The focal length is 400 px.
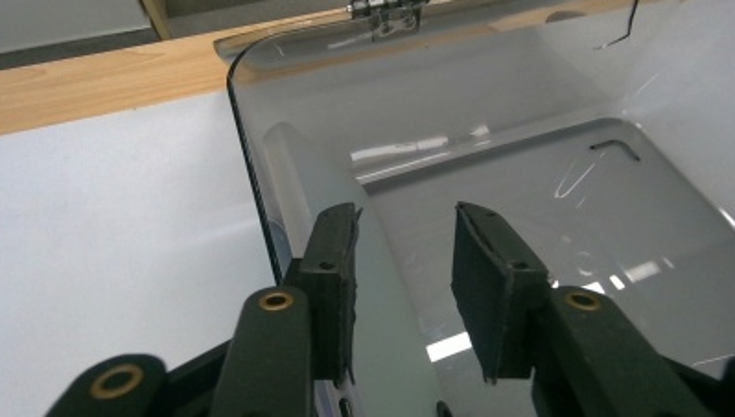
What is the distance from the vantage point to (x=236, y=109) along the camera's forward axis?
0.116 m

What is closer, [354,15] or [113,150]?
[354,15]

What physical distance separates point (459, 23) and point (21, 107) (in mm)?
302

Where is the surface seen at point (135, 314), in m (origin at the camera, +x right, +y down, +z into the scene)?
(-0.107, 0.049, 0.182)

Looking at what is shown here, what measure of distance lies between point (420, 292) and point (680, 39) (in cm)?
18.4

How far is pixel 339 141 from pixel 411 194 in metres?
0.049

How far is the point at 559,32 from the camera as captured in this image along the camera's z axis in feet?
0.604

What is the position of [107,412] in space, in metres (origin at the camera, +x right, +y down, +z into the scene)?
(-0.033, 0.026, 0.050)

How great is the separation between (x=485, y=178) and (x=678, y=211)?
4.11 inches

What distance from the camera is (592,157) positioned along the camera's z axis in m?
0.234

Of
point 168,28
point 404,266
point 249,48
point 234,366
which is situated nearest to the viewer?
point 234,366

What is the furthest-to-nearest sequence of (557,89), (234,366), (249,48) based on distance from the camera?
(557,89) → (249,48) → (234,366)

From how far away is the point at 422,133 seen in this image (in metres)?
0.219

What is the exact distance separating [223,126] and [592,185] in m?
0.217

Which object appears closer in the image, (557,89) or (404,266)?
(404,266)

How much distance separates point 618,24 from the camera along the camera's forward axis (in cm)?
19.2

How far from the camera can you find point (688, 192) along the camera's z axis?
0.726 feet

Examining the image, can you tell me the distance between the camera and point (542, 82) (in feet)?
0.696

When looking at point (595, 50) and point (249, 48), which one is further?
point (595, 50)

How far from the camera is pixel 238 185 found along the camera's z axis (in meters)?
0.221

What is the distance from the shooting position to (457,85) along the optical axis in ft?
0.632

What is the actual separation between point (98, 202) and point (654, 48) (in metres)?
0.308

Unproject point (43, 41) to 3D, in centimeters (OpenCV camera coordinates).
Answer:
(-91.2, -46.9, 111.8)
